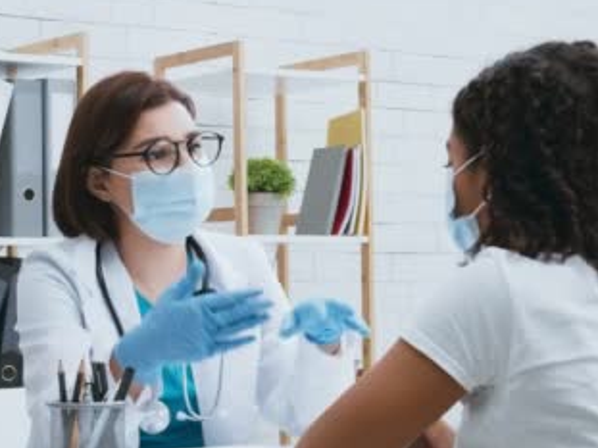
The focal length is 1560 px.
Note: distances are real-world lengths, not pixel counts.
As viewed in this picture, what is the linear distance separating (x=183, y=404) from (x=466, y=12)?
89.8 inches

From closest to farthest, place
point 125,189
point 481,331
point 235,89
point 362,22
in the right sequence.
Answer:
1. point 481,331
2. point 125,189
3. point 235,89
4. point 362,22

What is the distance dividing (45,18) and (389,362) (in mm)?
2229

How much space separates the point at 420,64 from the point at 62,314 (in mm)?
2115

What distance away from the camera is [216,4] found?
396 cm

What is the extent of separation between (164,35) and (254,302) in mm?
1885

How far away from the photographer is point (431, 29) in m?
4.37

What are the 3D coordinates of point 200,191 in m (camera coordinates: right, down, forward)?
(-0.16, -0.05, 2.61)

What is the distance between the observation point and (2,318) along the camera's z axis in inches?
128

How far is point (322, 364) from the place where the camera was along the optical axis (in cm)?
228

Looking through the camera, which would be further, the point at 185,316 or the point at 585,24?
the point at 585,24

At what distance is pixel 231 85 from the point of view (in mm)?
3764

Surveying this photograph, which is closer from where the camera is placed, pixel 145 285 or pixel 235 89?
pixel 145 285

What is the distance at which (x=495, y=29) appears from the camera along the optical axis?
450cm

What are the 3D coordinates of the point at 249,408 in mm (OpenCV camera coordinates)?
(-80, 296, 2503)

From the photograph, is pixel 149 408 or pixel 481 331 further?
pixel 149 408

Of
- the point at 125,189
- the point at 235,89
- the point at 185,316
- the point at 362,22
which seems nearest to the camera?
the point at 185,316

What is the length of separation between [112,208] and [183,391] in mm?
349

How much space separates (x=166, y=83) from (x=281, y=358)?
19.2 inches

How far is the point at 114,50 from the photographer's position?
3792mm

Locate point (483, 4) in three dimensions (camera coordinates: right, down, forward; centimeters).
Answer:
(53, -63, 449)

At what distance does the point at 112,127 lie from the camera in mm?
2539

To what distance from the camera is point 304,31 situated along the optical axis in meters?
4.12
